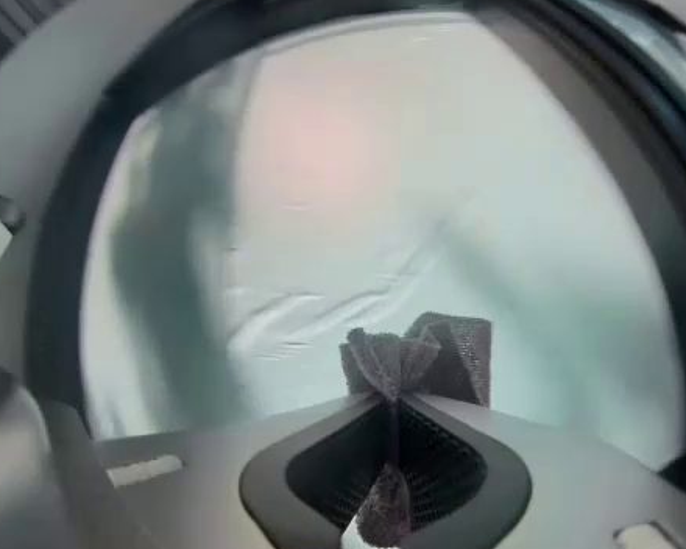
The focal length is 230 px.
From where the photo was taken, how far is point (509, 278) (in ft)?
0.476

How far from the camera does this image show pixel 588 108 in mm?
122

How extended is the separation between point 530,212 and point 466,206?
54 millimetres

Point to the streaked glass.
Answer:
(418,167)

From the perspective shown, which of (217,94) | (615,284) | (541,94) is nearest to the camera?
(615,284)

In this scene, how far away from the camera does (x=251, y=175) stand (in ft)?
0.813

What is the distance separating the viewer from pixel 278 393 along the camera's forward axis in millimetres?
179

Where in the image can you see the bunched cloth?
(424, 351)

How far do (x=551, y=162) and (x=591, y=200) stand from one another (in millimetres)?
51

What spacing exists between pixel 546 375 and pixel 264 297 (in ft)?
0.763

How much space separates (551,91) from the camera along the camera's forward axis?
0.531 feet

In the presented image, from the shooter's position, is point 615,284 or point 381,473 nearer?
point 381,473

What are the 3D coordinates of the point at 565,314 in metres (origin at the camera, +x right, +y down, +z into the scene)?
(0.165, 0.030, 0.127)

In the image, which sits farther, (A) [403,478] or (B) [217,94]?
(B) [217,94]

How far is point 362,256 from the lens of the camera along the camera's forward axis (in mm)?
183

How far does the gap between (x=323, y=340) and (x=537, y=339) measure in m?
0.163

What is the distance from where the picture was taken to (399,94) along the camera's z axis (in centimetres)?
22.3

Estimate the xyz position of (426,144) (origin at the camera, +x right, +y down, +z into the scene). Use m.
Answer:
(0.072, -0.122, 0.193)

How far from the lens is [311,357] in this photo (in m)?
0.178
